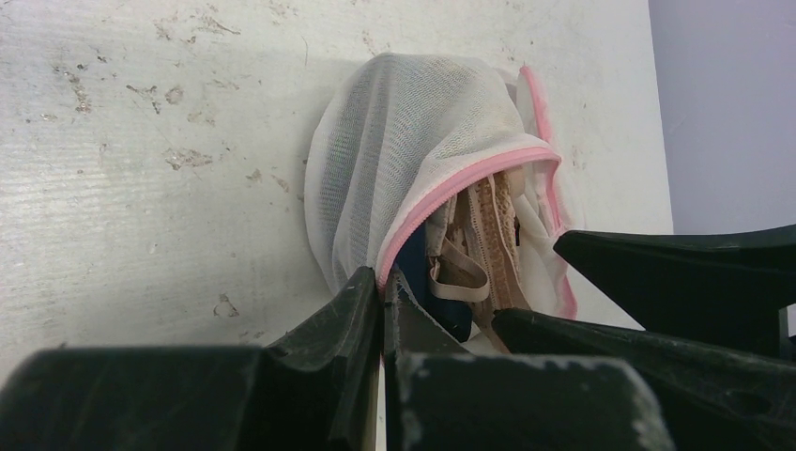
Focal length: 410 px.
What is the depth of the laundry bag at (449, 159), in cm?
17.9
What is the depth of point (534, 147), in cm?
15.0
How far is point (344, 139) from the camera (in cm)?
21.1
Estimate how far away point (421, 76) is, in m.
0.177
